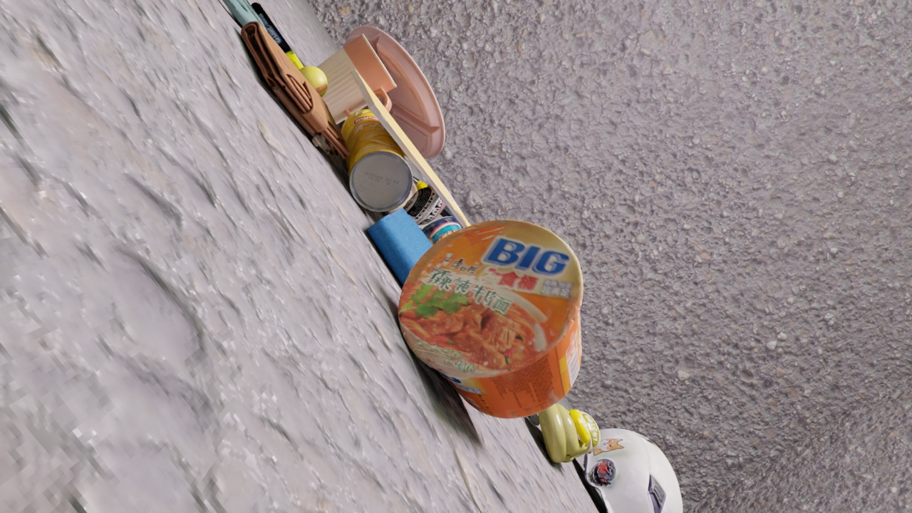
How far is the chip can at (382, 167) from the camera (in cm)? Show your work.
Opposite edges: (354, 112), (391, 212)
Physical size across the view ≈ 12.9 cm
Size in pixels = √((391 − 354)² + (212 − 112)²) = 107 px
Focal length ≈ 650 px
Depth = focal length × physical size ÷ size in pixels = 650 × 12.9 ÷ 107 = 78.4 cm
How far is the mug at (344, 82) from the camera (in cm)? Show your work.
Opposite edges: (322, 99), (381, 61)
Physical size across the view ≈ 9.7 cm
Size in pixels = √((381 − 322)² + (99 − 61)²) = 70 px
Depth = focal length × physical size ÷ size in pixels = 650 × 9.7 ÷ 70 = 90.1 cm
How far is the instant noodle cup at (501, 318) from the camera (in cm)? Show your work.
Opposite edges: (500, 219), (500, 417)
Physical size across the view ≈ 16.9 cm
Size in pixels = 417 − 219 = 198 px
Depth = focal length × physical size ÷ size in pixels = 650 × 16.9 ÷ 198 = 55.5 cm
